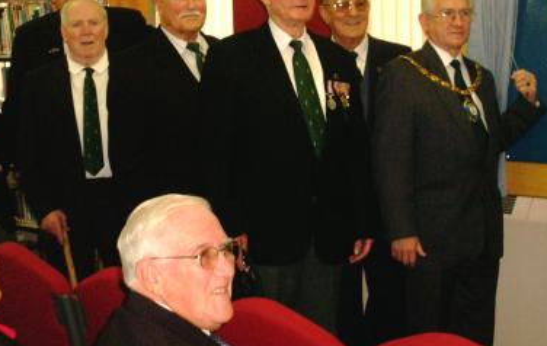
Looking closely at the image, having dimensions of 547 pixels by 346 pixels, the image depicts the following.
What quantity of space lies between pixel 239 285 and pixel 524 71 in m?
1.52

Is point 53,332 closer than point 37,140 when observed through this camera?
Yes

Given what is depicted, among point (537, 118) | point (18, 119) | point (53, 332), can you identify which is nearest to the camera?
point (53, 332)

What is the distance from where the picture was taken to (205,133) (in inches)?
143

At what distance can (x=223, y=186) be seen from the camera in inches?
141

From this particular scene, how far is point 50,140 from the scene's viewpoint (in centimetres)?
433

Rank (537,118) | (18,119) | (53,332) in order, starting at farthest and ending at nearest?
(18,119) → (537,118) → (53,332)

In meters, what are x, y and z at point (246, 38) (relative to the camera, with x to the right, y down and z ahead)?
(-0.10, -0.48, 3.68)

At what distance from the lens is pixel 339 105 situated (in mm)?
3707

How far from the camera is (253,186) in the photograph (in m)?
3.64

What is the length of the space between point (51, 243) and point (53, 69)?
76cm

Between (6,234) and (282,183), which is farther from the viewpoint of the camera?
(6,234)

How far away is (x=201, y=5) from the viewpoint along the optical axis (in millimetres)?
4525

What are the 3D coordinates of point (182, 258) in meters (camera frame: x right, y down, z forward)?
(-0.19, 0.18, 2.14)

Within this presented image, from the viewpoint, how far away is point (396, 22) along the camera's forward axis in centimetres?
613

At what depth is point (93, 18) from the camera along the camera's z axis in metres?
4.37

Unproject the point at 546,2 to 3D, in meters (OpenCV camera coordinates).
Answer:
(1.19, -0.74, 4.46)

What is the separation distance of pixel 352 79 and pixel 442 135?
1.29ft

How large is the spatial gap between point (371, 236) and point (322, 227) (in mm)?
251

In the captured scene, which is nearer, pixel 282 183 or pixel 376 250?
pixel 282 183

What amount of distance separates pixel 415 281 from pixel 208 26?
13.6 ft

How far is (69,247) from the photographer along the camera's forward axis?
14.9ft

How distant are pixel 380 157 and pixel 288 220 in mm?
425
